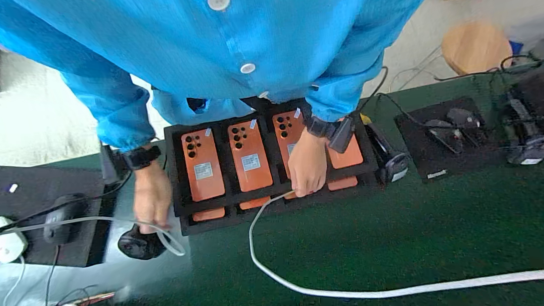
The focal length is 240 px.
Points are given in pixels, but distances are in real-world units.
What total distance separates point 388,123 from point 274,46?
495mm

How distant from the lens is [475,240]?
0.564m

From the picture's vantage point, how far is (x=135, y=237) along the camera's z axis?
1.681ft

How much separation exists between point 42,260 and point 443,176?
97.2 centimetres

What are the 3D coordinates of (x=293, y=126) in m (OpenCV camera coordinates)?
(0.056, -0.066, 0.597)

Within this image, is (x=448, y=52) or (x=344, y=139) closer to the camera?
(x=344, y=139)

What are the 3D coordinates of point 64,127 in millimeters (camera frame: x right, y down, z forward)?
(-1183, -144, 1340)

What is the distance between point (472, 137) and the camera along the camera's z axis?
608 millimetres

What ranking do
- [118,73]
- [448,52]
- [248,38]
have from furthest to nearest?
[448,52]
[118,73]
[248,38]

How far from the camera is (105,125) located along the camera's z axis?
389 millimetres

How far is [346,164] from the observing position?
0.576m

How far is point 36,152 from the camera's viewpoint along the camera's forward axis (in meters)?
1.259

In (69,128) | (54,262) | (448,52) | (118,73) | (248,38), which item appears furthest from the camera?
(69,128)

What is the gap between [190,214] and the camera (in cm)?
56.1

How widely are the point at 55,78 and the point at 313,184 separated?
1782 mm

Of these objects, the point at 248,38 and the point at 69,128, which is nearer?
the point at 248,38

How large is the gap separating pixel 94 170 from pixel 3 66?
1445 millimetres

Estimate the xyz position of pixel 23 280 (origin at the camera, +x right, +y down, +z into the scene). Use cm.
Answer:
(-55.1, 28.3, 52.1)

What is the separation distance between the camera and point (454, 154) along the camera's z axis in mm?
607

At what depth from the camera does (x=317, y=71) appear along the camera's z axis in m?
0.329

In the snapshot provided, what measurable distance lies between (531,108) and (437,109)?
0.214 meters

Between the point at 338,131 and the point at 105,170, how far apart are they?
43.2 centimetres

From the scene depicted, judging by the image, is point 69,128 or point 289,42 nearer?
point 289,42
